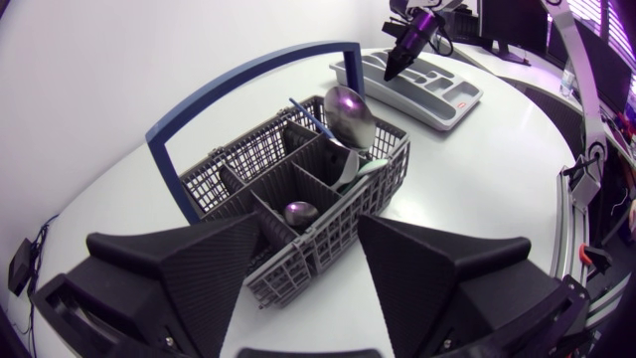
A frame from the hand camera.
Tell which is farther away: the spoon near (301,214) or the organizer near (276,168). Answer: organizer
Distance of the spoon near (301,214) relative to the organizer near (276,168)? (in centimeters) Just the number. Answer: 6.7
Would you mind estimating how wide the spoon near (301,214) is? (in centimeters) Just the number. Answer: 2.4
